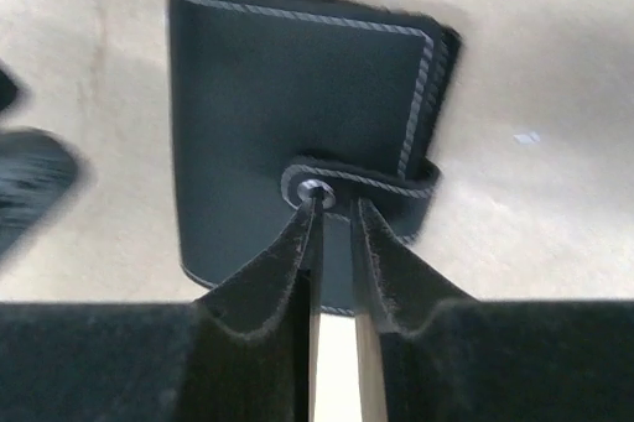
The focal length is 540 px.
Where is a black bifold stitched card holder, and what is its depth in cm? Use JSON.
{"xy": [311, 73], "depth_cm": 13.7}
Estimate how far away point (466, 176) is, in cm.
16.1
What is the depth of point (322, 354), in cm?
22.3
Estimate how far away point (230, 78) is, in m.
0.142
